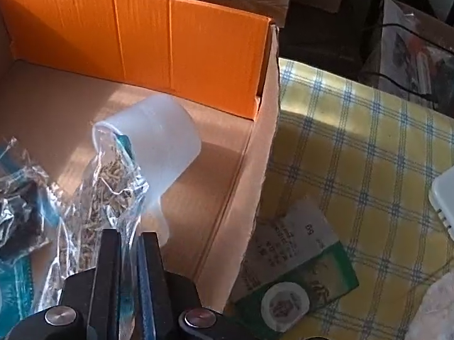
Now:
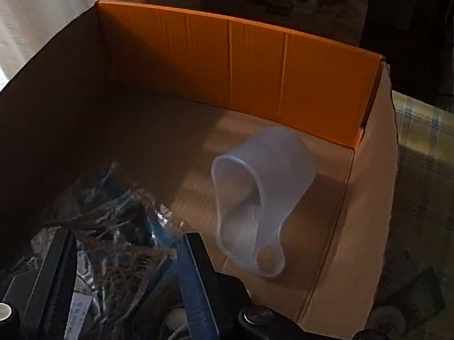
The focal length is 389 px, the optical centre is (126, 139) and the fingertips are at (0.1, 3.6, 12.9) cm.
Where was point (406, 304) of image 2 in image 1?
[309, 280]
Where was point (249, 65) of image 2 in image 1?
[137, 36]
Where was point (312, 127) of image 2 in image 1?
[206, 98]
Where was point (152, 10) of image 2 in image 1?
out of view
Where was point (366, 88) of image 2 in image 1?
[257, 55]
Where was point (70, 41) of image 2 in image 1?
out of view
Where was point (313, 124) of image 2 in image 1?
[207, 95]
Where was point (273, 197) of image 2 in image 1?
[148, 165]
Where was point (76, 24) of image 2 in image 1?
out of view
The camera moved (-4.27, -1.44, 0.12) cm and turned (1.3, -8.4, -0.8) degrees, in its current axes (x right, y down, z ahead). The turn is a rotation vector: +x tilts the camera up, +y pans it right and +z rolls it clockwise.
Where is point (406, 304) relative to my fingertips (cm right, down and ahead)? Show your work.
In image 1: (309, 280)
Lens distortion: too large to triangulate
Depth by eye ≈ 19.3 cm
Right of the camera ≈ 18.9 cm
Down from the camera ≈ 11.1 cm
From the fingertips = (right, down, depth) - fingertips = (18.9, 11.1, 19.3) - (0.1, 3.6, 12.9) = (18.8, 7.5, 6.4) cm
Would closing now pinch that exact spot? no
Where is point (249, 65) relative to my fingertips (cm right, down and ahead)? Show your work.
In image 1: (137, 36)
Lens distortion: too large to triangulate
Depth by eye ≈ 28.0 cm
Right of the camera ≈ 9.3 cm
Down from the camera ≈ -5.6 cm
From the fingertips = (right, down, depth) - fingertips = (9.3, -5.6, 28.0) - (0.1, 3.6, 12.9) = (9.2, -9.2, 15.1) cm
Would closing now pinch that exact spot? no
